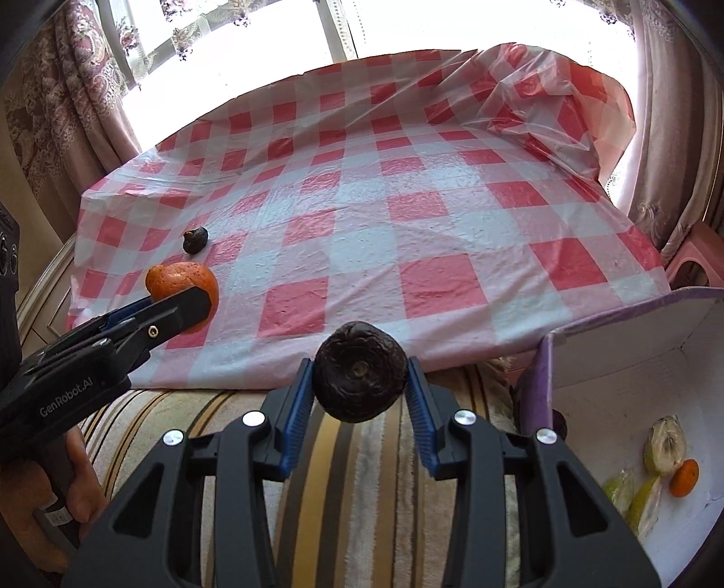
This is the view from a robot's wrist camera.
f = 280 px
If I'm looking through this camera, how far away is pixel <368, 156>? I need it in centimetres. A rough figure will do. Roughly 39 centimetres.
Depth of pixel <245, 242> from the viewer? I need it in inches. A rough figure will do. I'd estimate 12 inches.
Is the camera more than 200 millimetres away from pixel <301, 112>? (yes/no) Yes
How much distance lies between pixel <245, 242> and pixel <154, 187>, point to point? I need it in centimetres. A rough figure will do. Roughly 38 centimetres in a straight line.
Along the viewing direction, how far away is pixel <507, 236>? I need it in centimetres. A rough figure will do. The camera is 21 centimetres from pixel <507, 236>.
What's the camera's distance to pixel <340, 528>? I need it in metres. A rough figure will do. Looks like 0.09 metres.
